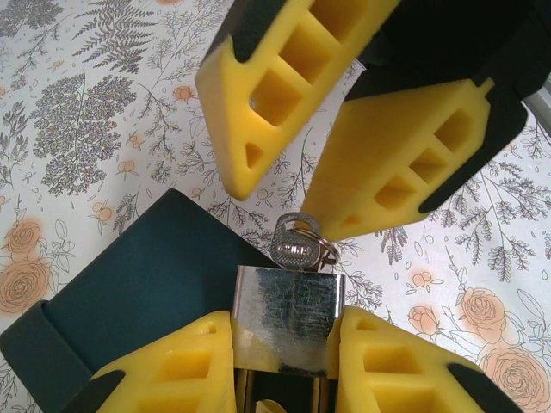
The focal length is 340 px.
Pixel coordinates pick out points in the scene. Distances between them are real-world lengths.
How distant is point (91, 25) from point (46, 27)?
2.29 inches

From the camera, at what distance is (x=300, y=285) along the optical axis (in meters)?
0.087

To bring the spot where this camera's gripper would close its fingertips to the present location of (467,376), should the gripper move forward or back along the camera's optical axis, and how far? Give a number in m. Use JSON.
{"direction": "back", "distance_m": 0.034}

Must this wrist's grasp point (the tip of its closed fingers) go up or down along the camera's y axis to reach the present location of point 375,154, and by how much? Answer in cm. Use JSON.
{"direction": "up", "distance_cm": 5.0}

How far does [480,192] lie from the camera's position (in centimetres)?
25.4

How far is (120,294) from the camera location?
107 millimetres

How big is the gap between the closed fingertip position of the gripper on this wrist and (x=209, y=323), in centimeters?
2.2

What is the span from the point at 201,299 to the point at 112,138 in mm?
261

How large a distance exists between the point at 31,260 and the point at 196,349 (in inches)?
10.12

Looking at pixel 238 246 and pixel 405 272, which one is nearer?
pixel 238 246

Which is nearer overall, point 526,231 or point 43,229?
point 526,231

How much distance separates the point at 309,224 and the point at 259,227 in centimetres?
16.0

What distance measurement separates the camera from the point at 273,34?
7.0cm

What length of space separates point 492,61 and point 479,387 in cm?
7.5

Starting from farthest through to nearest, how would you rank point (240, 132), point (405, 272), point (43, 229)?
point (43, 229) > point (405, 272) > point (240, 132)

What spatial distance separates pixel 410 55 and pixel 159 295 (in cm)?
11.6

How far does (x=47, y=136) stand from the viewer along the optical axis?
319mm

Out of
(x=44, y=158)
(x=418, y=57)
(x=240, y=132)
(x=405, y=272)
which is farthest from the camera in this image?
(x=44, y=158)

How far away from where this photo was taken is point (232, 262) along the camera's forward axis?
0.110m

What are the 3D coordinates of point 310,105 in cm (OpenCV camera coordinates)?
(0.8, -2.4, 7.9)

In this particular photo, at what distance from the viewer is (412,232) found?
0.244m

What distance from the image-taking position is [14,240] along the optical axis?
10.57 inches

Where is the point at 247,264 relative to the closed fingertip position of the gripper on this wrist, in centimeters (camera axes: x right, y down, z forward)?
(-1.2, -1.6, 1.6)

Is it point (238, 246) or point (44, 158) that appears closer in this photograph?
point (238, 246)

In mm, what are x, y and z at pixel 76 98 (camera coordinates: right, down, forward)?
(-207, -111, 340)

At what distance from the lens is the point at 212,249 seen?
0.113 m

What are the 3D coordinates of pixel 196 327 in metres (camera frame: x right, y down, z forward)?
(-0.020, 0.029, 0.081)
